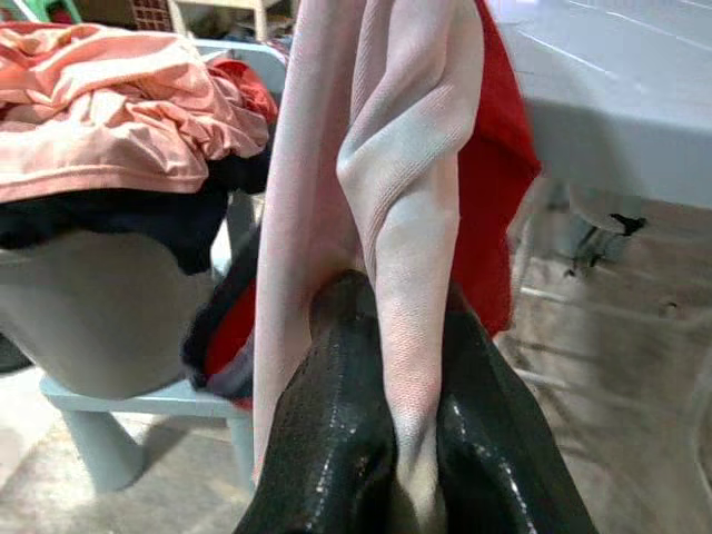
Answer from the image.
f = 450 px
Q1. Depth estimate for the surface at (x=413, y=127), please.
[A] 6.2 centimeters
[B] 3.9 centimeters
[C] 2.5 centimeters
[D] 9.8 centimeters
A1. A

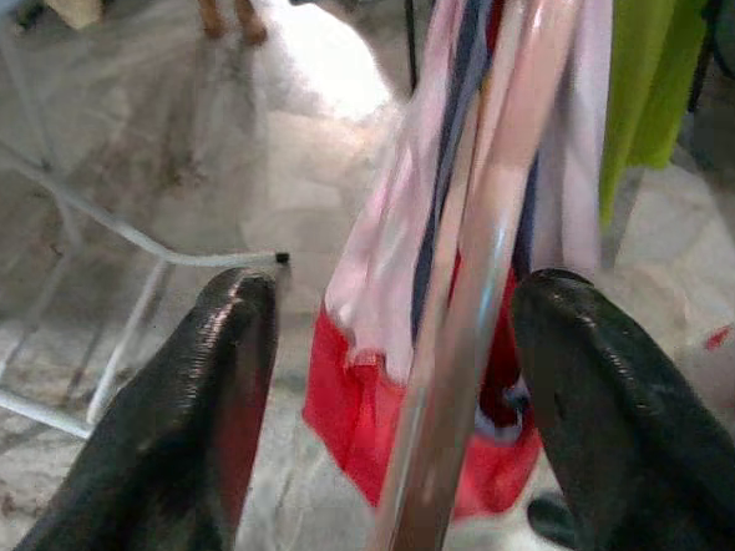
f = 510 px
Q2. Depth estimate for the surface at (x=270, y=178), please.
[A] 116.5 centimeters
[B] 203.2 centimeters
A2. A

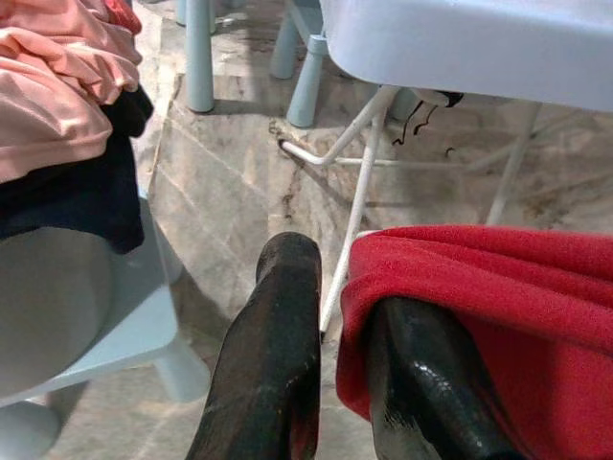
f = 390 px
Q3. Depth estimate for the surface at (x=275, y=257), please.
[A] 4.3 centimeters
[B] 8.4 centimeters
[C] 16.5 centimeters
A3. B

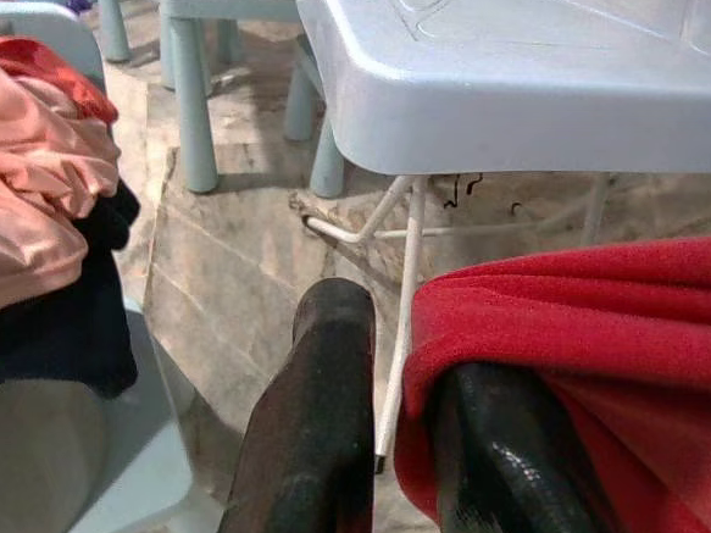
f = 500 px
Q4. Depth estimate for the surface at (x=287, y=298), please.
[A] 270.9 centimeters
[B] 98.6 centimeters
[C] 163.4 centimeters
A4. B

